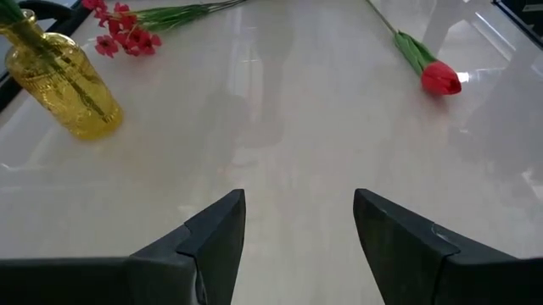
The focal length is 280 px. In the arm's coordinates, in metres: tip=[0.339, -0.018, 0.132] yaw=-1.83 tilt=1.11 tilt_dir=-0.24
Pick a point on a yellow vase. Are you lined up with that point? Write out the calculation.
Yellow vase: at (69, 91)
Going straight down, the gripper lands at: (297, 300)
Offset right in the image ≈ -0.223 m
Offset up in the image ≈ 0.176 m
Image right, in the arm's axes = (cos(yaw), sin(yaw)) = (cos(-1.83), sin(-1.83)) = (-0.256, -0.967)
Image up, in the arm's axes = (-sin(yaw), cos(yaw)) = (0.967, -0.256)
Move = offset right × image right + offset up × image up = -0.223 × (-0.256, -0.967) + 0.176 × (0.967, -0.256) = (0.227, 0.171) m
New position = tip + move = (0.339, -0.018) + (0.227, 0.171) = (0.566, 0.153) m
Length of the move = √(0.227² + 0.171²) = 0.284 m
Lined up (within 0.02 m)? 0.284 ≥ 0.02, so no
